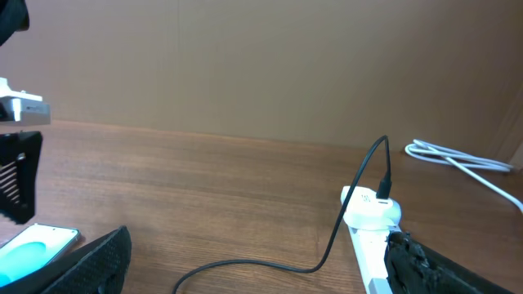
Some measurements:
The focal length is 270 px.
Is the gripper going to be short of the phone even after moving 10 centimetres in the direction it points?
Answer: Yes.
Give me the side offset to the phone, measured from the fingertips. (Unit: centimetres)
Answer: Around 25.4 centimetres to the left.
